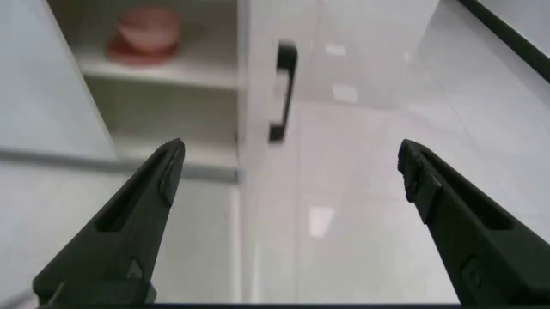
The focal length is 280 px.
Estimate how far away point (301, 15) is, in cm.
103.8
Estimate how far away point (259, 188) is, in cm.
92.1
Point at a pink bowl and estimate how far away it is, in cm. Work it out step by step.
Position in the image: (148, 24)
Edges: (119, 29), (179, 29)
Span in pixels = 179 - 119 = 60 px
Physical span ~ 13.2 cm
Distance from the camera = focal length * physical span / span in pixels = 280 * 13.2 / 60 = 61.6 cm
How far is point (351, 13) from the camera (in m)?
1.031
